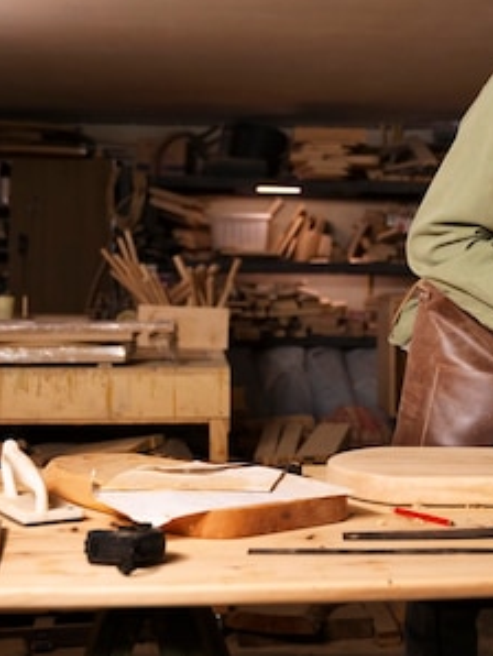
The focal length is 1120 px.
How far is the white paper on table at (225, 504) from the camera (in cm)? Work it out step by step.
Opposite edges: (100, 504), (347, 496)
True size ≈ 38.2 cm
Apparent size = √((347 - 100)² + (504 - 496)²) = 247 px
Depth = focal length · true size / apparent size = 1120 · 38.2 / 247 = 173.2 cm
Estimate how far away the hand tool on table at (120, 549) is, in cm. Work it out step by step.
Opposite edges: (84, 553), (166, 545)
True size ≈ 10.8 cm
Apparent size = √((166 - 84)² + (553 - 545)²) = 82 px
Depth = focal length · true size / apparent size = 1120 · 10.8 / 82 = 147.5 cm
